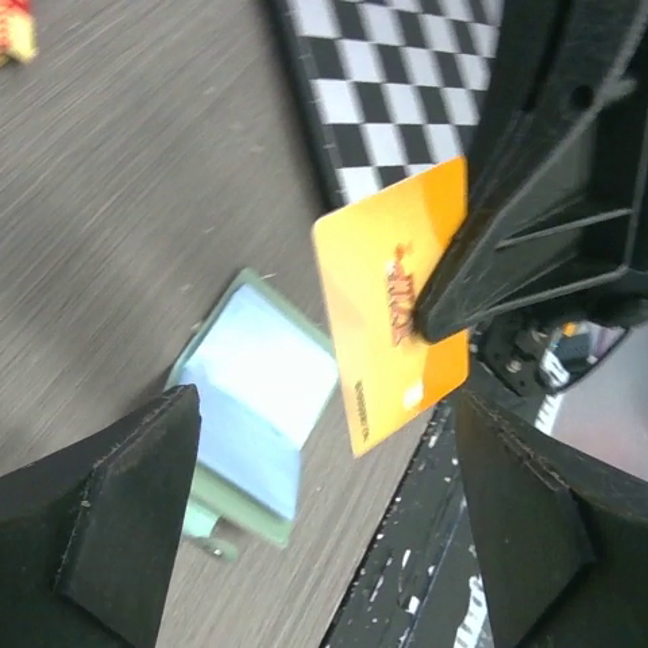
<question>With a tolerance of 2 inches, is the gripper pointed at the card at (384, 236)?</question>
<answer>yes</answer>
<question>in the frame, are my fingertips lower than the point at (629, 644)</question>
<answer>no</answer>
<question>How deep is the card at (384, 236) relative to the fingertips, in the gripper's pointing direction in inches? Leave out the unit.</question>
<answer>1.6</answer>
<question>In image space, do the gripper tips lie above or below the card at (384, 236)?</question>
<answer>below</answer>
